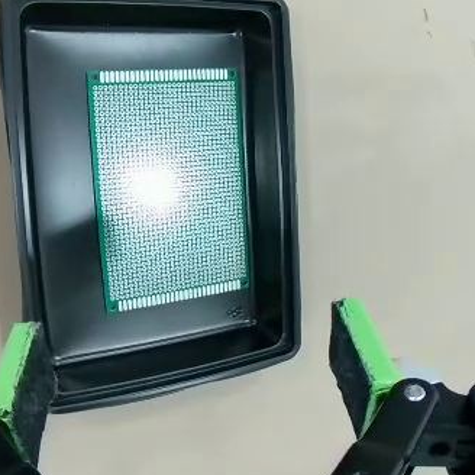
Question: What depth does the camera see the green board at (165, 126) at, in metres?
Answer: 0.263 metres

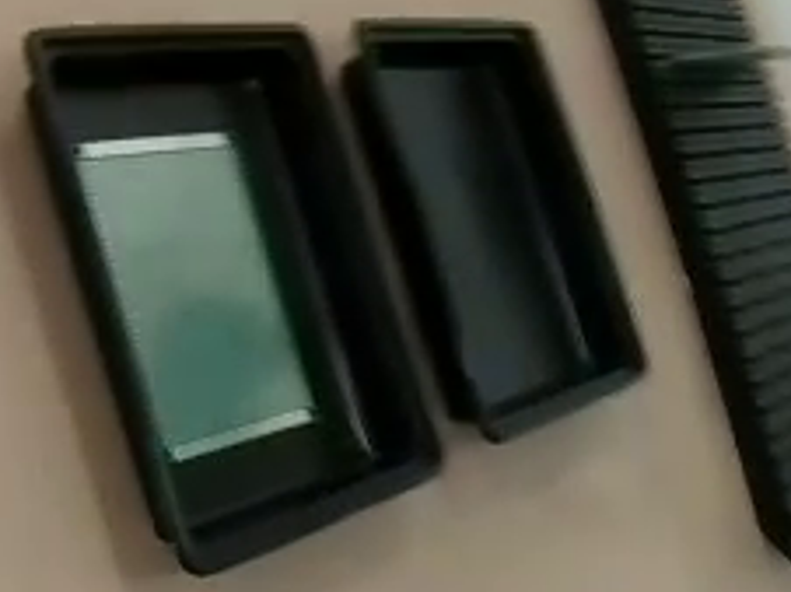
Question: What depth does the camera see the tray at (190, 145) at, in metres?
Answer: 0.476 metres

